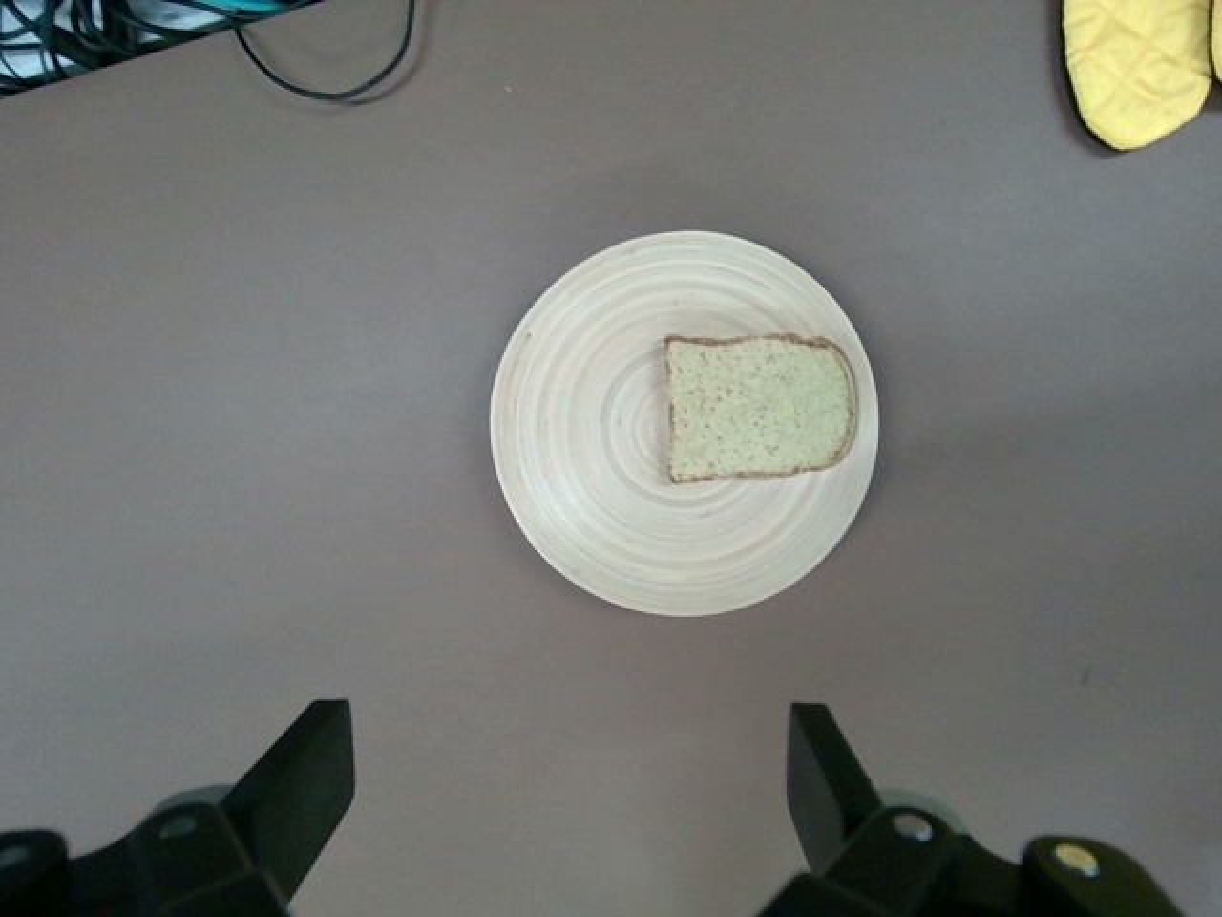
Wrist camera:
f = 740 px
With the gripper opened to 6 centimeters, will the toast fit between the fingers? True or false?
False
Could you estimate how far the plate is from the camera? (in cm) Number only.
60.1
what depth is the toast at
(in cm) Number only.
56.8
